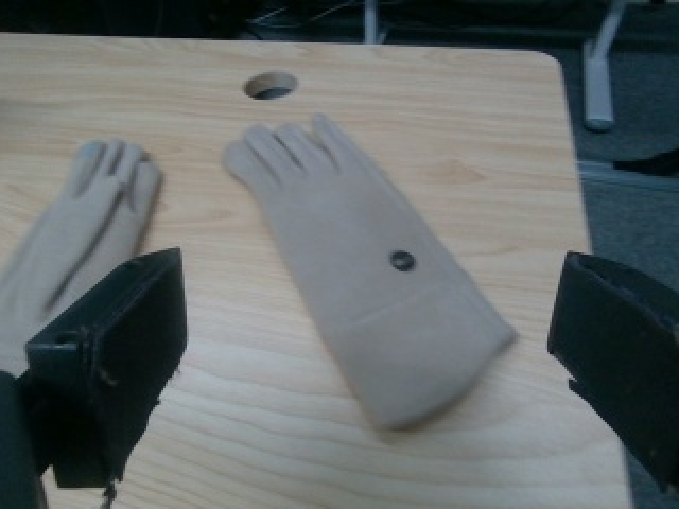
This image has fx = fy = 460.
1. Give me the depth of the point at <395, 393>. Use centimetres. Reply in plain English.
The distance from the camera to the point at <395, 393> comes out to 21.2 cm.
2. Is the point at <397, 416> out past 9 cm from the camera?
yes
3. What distance is the point at <624, 293> from the camera at in centimetres? Reply in plain English.
The estimated depth of the point at <624, 293> from the camera is 7.5 cm.
4. I'd like to know how much farther the point at <327, 382> is than the point at <75, 457> from where the camera is. Use centimetres. Reply in plain English.
With the point at <75, 457> set to zero depth, the point at <327, 382> sits at 16.4 cm.
5. How far back from the lens is the point at <578, 92> in centimetres? Reply in plain English.
The point at <578, 92> lies at roughly 145.5 cm from the camera.
